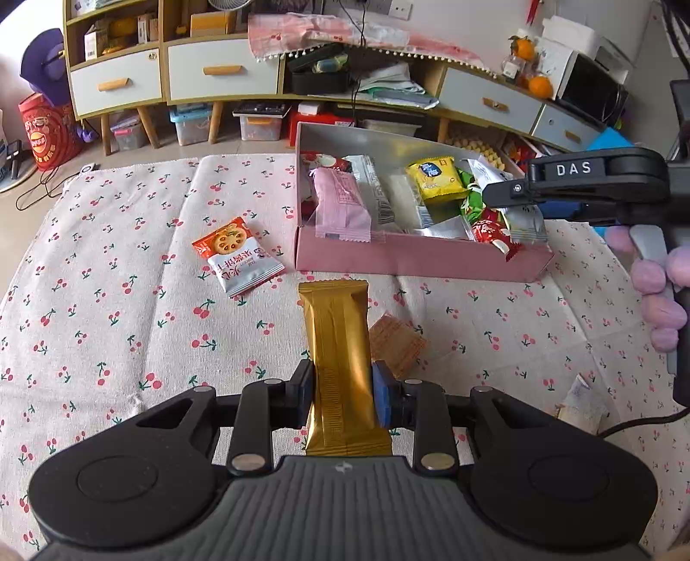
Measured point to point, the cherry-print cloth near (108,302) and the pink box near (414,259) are 25 centimetres apart.
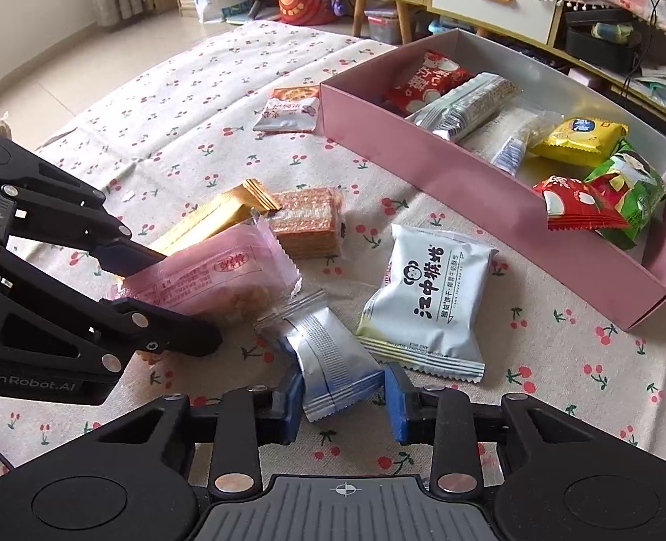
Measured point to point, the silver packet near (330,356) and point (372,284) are 7 centimetres apart.
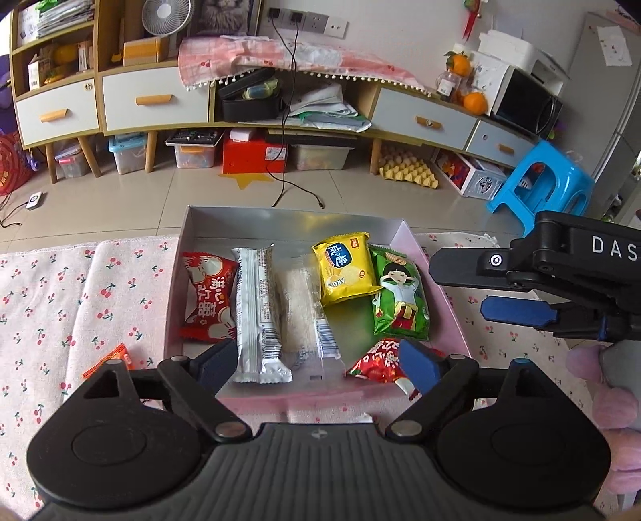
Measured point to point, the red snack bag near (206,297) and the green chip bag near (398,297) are 17 centimetres apart.
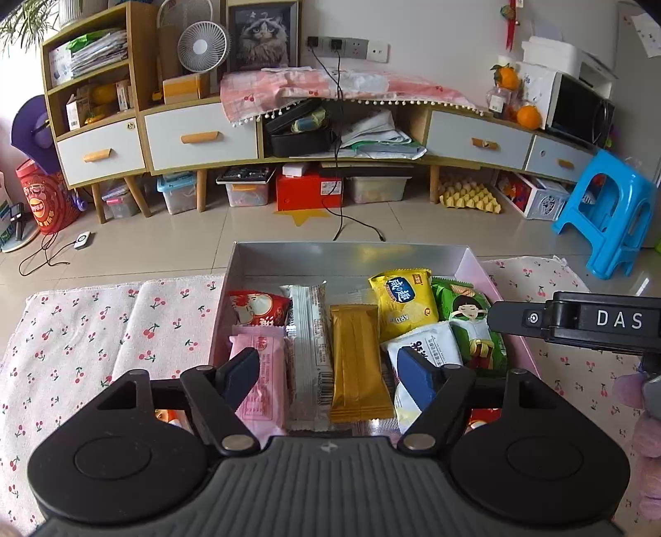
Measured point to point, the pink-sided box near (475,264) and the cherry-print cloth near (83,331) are 43 centimetres apart.
